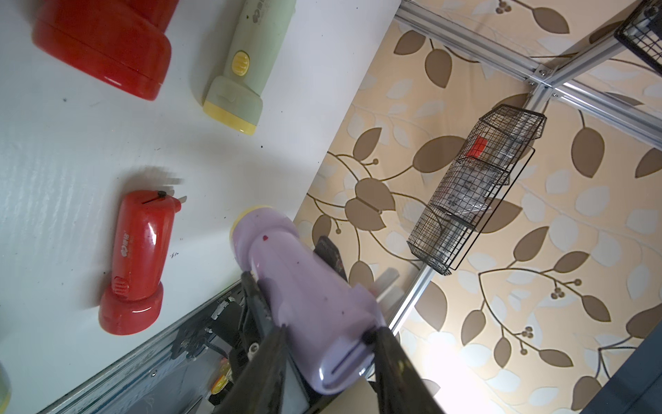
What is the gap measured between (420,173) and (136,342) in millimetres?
685

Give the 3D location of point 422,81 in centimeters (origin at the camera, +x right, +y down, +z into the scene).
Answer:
(26.1, -33.2, 65.8)

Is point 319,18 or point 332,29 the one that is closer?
point 319,18

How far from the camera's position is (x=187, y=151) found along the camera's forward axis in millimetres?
219

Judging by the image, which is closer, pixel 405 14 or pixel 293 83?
pixel 293 83

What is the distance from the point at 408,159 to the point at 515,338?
22.21 inches

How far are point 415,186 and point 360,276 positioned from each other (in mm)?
310

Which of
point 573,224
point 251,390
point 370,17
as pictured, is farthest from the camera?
point 573,224

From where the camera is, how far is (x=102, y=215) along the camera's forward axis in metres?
0.18

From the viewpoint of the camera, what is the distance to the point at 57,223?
0.15 metres

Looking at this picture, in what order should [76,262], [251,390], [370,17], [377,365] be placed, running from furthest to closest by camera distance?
[370,17]
[76,262]
[377,365]
[251,390]

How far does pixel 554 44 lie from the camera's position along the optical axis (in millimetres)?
506

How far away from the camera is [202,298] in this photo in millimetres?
400

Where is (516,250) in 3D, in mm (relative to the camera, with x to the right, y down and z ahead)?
(510, 112, 637)

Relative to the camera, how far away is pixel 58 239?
0.16m

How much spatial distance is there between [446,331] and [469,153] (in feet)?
1.61

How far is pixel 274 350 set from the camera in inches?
3.08

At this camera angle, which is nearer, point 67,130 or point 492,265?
point 67,130

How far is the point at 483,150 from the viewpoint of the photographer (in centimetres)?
51.0

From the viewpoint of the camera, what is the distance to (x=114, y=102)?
0.489 ft

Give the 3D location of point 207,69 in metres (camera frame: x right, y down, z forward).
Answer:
(-0.104, -0.109, 0.196)

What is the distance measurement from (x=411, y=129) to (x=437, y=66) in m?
0.17

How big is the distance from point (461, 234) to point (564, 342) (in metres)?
0.43
